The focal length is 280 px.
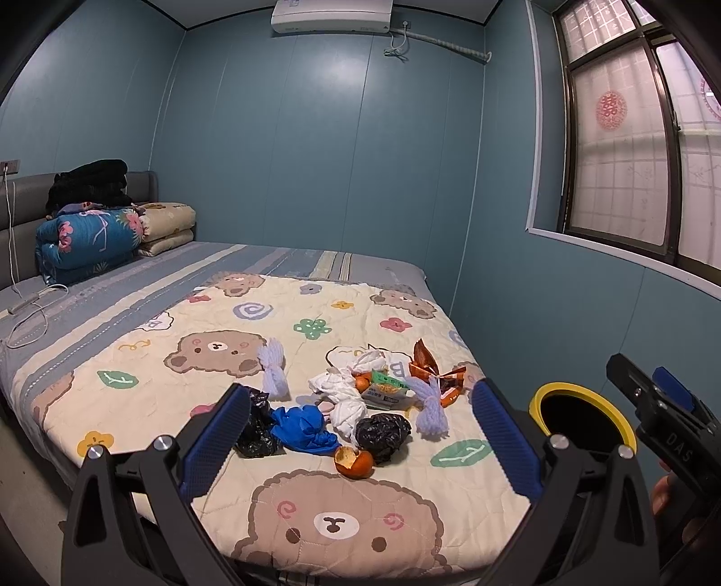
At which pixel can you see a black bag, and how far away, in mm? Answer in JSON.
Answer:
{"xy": [383, 432], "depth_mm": 331}

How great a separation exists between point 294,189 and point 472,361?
1680 millimetres

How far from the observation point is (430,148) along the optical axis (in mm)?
1640

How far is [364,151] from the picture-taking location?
1682 millimetres

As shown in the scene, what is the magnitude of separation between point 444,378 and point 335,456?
0.878ft

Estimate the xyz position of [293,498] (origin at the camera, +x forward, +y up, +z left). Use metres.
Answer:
(0.257, -0.220, 0.078)

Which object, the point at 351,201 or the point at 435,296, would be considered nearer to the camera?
the point at 351,201

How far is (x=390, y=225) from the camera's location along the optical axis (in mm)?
1848

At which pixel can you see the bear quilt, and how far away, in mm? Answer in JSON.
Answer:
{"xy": [342, 523], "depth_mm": 232}

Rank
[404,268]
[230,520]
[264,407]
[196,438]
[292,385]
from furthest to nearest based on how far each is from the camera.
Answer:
1. [404,268]
2. [292,385]
3. [264,407]
4. [230,520]
5. [196,438]

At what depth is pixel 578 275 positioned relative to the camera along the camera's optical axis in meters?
0.681

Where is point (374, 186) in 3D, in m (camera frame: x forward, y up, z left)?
(1.764, 0.817, -0.092)

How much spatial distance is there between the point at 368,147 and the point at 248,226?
1.045 meters

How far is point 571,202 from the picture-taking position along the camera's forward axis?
0.896 m

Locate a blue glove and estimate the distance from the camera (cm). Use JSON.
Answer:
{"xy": [303, 428], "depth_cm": 34.4}

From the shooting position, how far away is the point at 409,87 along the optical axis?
4.871ft

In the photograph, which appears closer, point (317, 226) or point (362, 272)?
point (362, 272)

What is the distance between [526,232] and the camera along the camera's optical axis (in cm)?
103.7

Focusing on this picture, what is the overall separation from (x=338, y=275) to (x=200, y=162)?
1588mm

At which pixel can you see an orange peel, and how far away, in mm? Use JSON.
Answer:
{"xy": [353, 461], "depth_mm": 323}

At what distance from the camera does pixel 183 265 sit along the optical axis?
4.113 ft

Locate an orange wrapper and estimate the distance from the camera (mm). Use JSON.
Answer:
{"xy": [430, 370], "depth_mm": 509}
